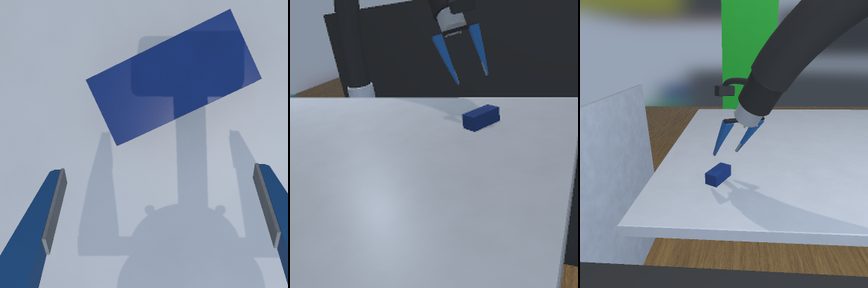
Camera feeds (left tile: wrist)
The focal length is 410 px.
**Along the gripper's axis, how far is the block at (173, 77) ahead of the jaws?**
Ignoring sideways offset, the block at (173, 77) is ahead of the fingertips along the approach axis by 2.7 inches.

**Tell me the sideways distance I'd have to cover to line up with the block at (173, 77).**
The sideways correction needed to align the end effector with the block at (173, 77) is 0.3 inches to the right.

